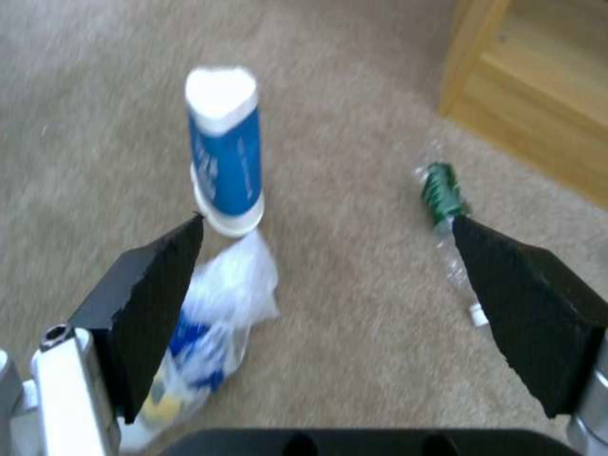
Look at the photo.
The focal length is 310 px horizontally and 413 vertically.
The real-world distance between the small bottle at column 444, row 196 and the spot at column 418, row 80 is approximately 262 millimetres.
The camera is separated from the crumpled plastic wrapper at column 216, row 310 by 256 millimetres.
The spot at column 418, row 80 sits 559 millimetres from the camera.
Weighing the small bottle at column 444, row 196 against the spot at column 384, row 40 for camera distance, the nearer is the small bottle at column 444, row 196.
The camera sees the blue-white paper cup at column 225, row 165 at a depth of 294 millimetres.
